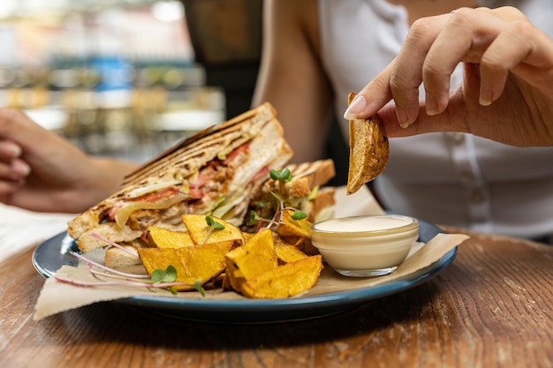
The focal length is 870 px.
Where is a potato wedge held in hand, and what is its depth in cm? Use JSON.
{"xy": [366, 151], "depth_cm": 55.2}
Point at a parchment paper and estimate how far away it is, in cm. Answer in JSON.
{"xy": [327, 279], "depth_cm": 54.1}
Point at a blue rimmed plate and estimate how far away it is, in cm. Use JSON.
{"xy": [248, 309], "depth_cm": 46.1}
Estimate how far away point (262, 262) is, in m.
0.505
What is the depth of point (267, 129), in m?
0.715
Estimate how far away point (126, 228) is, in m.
0.639
